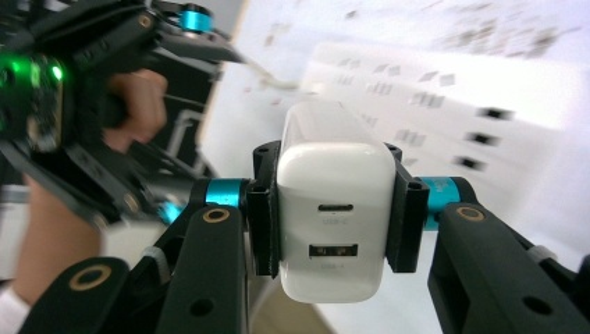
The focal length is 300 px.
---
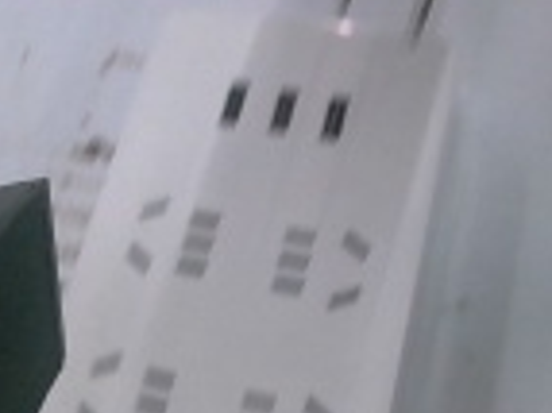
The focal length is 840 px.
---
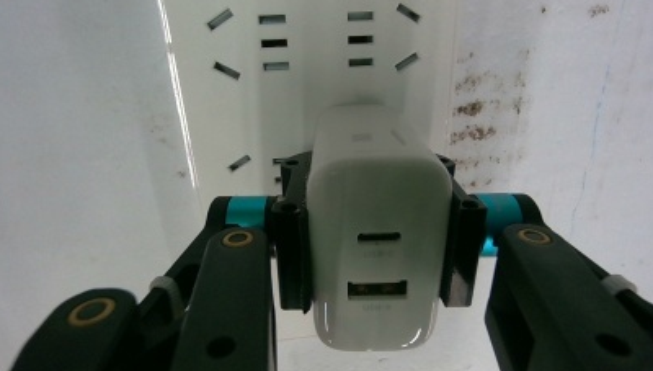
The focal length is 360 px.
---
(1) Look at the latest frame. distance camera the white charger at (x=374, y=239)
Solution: 0.081 metres
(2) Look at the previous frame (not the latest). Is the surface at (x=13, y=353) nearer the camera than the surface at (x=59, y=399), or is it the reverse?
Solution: The surface at (x=13, y=353)
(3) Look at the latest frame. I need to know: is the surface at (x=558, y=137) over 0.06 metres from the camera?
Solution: Yep
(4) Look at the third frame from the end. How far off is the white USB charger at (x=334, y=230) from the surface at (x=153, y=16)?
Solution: 0.150 metres
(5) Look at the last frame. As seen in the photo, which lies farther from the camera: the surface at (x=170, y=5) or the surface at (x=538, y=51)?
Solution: The surface at (x=538, y=51)
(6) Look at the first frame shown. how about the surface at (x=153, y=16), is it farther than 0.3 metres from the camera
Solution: Nope
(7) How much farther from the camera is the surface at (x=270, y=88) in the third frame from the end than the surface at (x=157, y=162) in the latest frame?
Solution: 0.268 metres
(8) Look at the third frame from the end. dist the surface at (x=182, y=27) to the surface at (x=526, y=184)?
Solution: 0.185 metres
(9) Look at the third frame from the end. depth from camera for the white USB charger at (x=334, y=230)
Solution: 0.090 metres
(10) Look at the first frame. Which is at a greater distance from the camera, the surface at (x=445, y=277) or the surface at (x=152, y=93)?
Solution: The surface at (x=152, y=93)
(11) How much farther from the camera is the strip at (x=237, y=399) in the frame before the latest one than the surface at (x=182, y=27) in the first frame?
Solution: 0.033 metres
